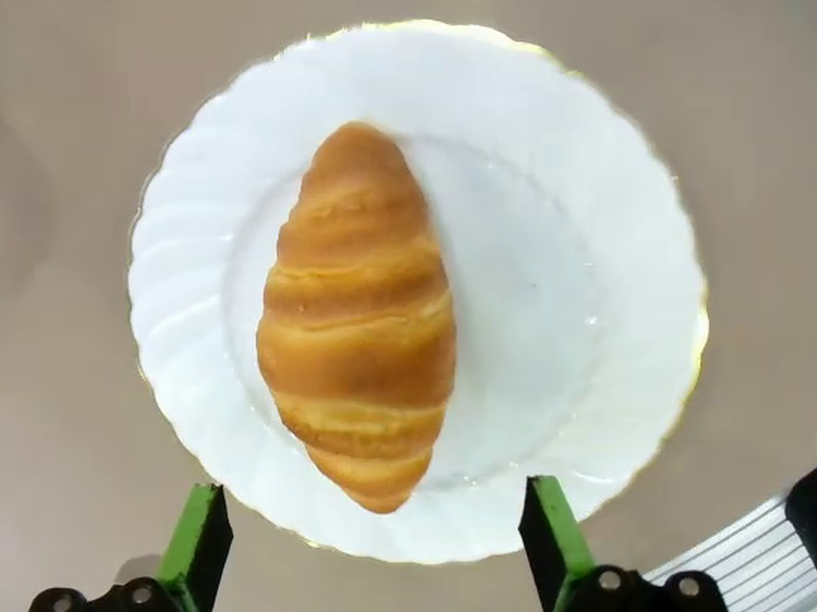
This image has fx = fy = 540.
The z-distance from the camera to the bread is 0.159 m.
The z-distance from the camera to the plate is 0.180 m.
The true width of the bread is 0.063 m.
